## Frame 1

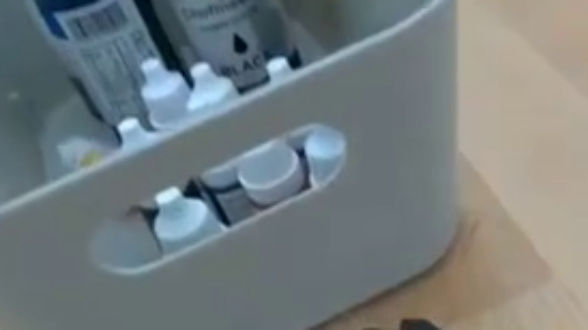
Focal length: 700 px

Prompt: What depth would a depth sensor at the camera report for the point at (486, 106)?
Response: About 9.7 inches

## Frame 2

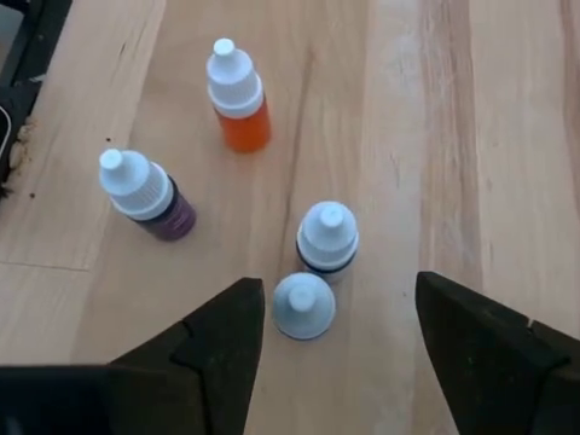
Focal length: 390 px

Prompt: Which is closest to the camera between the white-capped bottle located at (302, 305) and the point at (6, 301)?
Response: The white-capped bottle located at (302, 305)

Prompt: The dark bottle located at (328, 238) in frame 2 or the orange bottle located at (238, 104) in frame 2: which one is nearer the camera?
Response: The dark bottle

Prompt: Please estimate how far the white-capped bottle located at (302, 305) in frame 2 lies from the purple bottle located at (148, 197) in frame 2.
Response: About 2.2 inches

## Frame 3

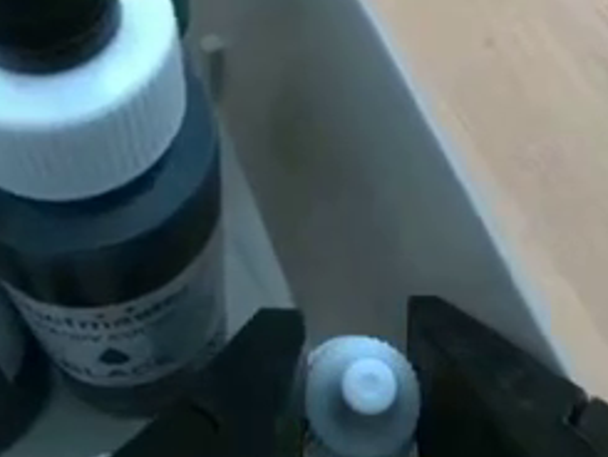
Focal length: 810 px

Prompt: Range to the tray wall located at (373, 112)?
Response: About 4.7 inches

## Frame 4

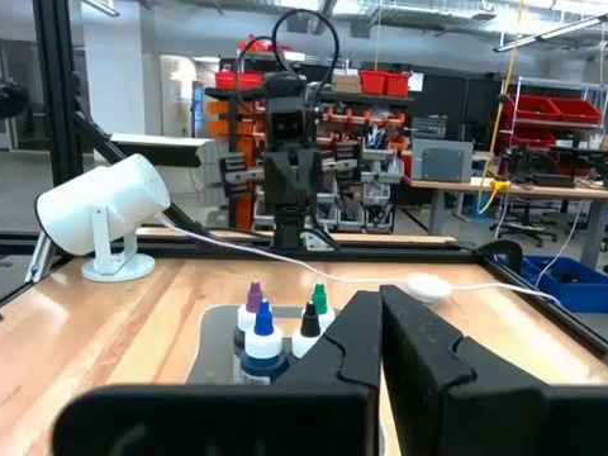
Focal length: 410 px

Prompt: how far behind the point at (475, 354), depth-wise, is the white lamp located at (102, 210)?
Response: About 21.1 inches

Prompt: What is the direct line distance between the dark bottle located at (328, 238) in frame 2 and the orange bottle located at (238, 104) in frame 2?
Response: About 2.2 inches

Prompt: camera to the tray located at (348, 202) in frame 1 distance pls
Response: About 6.7 inches

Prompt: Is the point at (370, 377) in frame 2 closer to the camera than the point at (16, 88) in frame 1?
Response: Yes

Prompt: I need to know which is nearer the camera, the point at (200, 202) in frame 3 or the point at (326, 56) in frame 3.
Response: The point at (200, 202) in frame 3

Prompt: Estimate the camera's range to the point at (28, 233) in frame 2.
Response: About 5.9 inches

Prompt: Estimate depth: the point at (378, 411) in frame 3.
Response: About 3.6 inches

